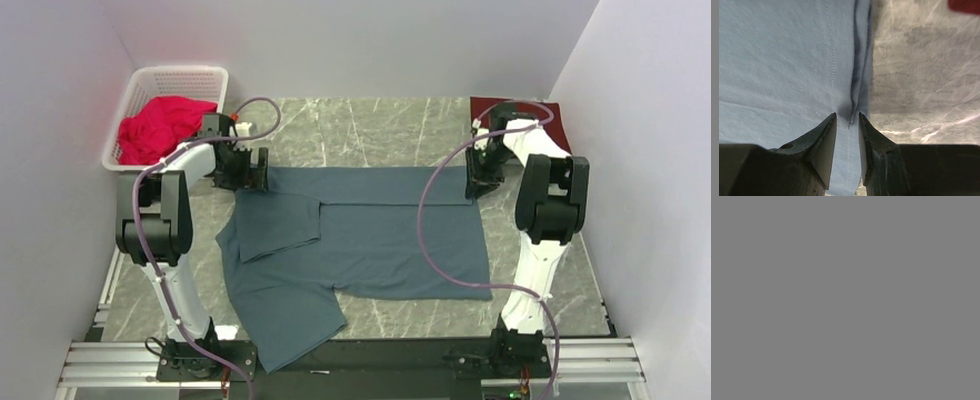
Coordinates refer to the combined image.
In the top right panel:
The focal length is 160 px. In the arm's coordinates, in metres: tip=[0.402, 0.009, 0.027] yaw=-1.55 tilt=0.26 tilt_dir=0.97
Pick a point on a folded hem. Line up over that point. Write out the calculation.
Folded hem: pixel (859, 61)
Where the gripper would land: (849, 110)
Offset right in the image ≈ 0.010 m
Offset up in the image ≈ 0.054 m
Image right, in the arm's axes = (cos(yaw), sin(yaw)) = (cos(-1.55), sin(-1.55)) = (0.021, -1.000)
Image up, in the arm's axes = (-sin(yaw), cos(yaw)) = (1.000, 0.021)
Move = offset right × image right + offset up × image up = 0.010 × (0.021, -1.000) + 0.054 × (1.000, 0.021) = (0.054, -0.009) m
Goal = tip + move = (0.402, 0.009) + (0.054, -0.009) = (0.456, 0.000) m
Length of the move = √(0.054² + (-0.009)²) = 0.055 m
Lined up before the move (within 0.02 m)? 0.055 ≥ 0.02, so no
